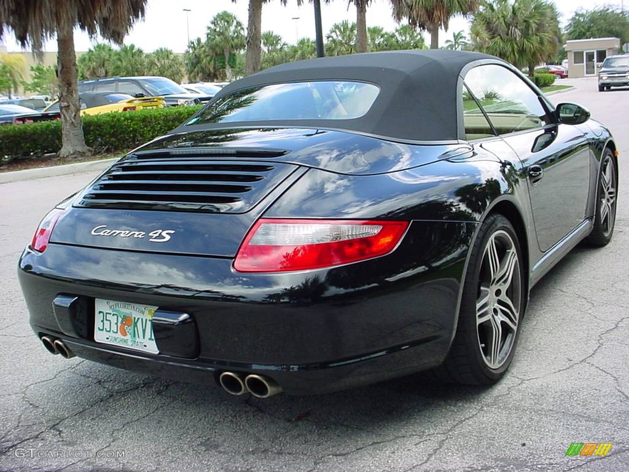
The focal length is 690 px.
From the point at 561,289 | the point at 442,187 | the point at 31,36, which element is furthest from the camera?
the point at 31,36

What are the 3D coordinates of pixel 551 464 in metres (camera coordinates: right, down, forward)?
(0.81, 0.78, 2.36)

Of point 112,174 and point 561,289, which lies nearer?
point 112,174

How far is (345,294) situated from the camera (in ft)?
7.52

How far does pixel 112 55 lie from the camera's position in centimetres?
5081

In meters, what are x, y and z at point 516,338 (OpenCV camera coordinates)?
(0.93, 0.48, 3.18)

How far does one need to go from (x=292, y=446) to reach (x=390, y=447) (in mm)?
368

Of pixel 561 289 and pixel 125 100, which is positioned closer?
pixel 561 289

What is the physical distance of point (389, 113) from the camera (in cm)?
305

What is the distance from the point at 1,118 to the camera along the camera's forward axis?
19.0 m

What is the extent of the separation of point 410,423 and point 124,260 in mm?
1269

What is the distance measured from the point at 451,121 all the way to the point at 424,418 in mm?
1336

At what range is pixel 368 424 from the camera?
272cm

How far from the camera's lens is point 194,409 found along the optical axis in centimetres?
295

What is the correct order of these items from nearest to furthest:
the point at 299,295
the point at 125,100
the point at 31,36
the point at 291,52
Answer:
the point at 299,295, the point at 31,36, the point at 125,100, the point at 291,52

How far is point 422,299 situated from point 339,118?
1.02 meters

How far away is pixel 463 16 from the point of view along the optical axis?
98.0 ft

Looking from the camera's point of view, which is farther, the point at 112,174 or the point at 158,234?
the point at 112,174

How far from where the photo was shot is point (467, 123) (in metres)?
3.28

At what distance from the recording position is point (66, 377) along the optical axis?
132 inches

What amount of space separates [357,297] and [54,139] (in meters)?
14.4

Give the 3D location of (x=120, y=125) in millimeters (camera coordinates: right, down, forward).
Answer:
(-4367, -2498, 15516)

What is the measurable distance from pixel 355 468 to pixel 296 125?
1513 mm
